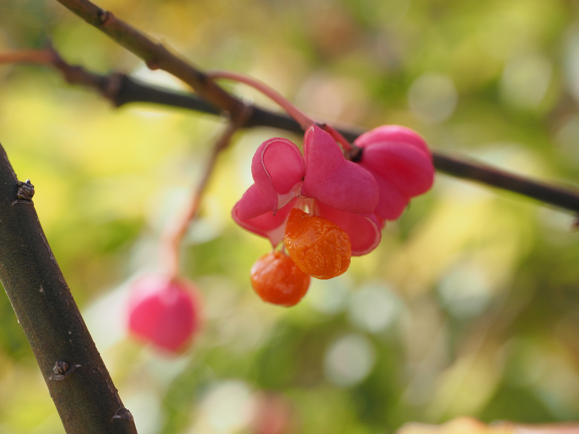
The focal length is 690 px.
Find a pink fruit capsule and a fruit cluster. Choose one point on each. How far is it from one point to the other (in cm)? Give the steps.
Pink fruit capsule: pixel (164, 312), depth ≈ 10.6 cm
Fruit cluster: pixel (327, 203), depth ≈ 6.3 cm
Difference in the image plane ≈ 2.7 cm
Depth difference = 10.6 - 6.3 = 4.3 cm
Straight-line distance = sqrt(difference in the image plane^2 + depth difference^2) = sqrt(2.7^2 + 4.3^2) = 5.1 cm
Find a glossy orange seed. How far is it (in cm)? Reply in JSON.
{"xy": [317, 245], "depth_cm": 6.4}
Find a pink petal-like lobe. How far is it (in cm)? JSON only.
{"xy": [396, 166], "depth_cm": 7.2}
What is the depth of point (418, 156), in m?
0.07
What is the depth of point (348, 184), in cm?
6.3
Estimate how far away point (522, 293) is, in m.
0.14
